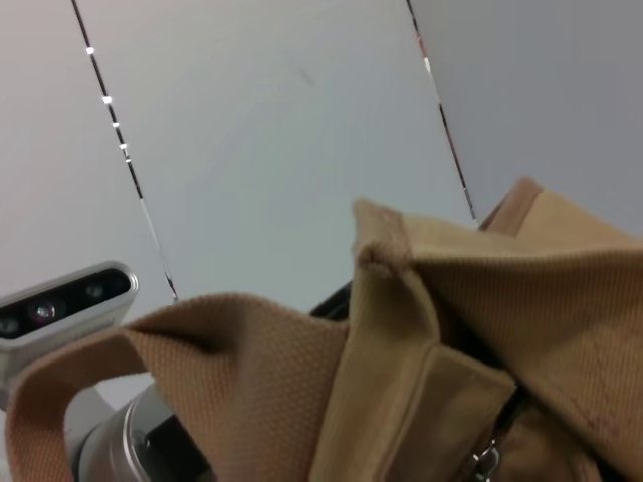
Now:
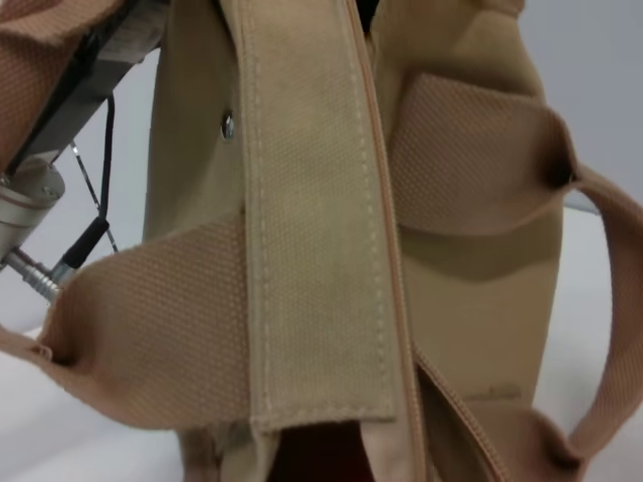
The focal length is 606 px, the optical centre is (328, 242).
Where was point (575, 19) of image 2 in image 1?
out of view
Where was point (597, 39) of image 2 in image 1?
out of view
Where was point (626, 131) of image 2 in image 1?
out of view
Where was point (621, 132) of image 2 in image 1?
out of view
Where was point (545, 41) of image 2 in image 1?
[617, 219]
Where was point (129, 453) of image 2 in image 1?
out of view
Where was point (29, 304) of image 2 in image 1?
out of view
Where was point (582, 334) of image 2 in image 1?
out of view
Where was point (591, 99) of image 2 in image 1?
out of view
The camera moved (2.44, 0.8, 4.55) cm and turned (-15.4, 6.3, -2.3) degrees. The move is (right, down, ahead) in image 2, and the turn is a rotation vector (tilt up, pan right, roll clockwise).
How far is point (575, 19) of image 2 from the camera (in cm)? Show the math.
Same point in image 1: out of view, so can't triangulate
Depth: about 53.1 cm
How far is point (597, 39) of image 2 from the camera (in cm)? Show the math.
Same point in image 1: out of view, so can't triangulate
Depth: about 52.3 cm
